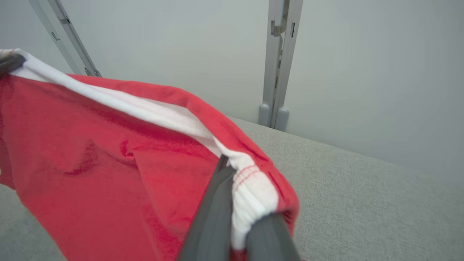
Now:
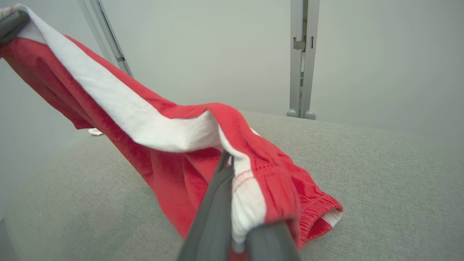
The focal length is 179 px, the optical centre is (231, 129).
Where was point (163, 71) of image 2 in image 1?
[118, 41]
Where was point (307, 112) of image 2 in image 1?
[281, 108]
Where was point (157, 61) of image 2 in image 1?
[109, 28]
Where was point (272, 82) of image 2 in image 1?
[244, 71]
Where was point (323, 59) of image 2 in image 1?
[303, 52]
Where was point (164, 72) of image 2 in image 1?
[119, 43]
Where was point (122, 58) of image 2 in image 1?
[67, 21]
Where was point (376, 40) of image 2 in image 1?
[365, 38]
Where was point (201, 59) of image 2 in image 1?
[161, 33]
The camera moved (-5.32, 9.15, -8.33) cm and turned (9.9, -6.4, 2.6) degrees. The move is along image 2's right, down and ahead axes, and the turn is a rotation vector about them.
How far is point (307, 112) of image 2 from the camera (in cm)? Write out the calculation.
In image 1: (281, 108)
Lens distortion: small
Corrected for the turn = (281, 108) rotated by (-9.9, 6.4, -2.6) degrees = (303, 136)
Shift in y = 136 - 112 = 24 px
Pixels from centre = 136 - 129 = 7 px
Depth = (focal length · move down - pixels from centre · move ahead) / shift = (179 · 9.15 - 7 · (-8.33)) / 24 = (1637.85 - (-58.31)) / 24 = 1696.16 / 24 = 70.7 cm
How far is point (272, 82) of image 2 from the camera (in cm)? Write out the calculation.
In image 1: (244, 71)
Lens distortion: small
Corrected for the turn = (244, 71) rotated by (-9.9, 6.4, -2.6) degrees = (262, 102)
Shift in y = 102 - 82 = 20 px
Pixels from centre = 102 - 129 = -27 px
Depth = (focal length · move down - pixels from centre · move ahead) / shift = (179 · 9.15 - (-27) · (-8.33)) / 20 = (1637.85 - 224.91) / 20 = 1412.94 / 20 = 70.6 cm
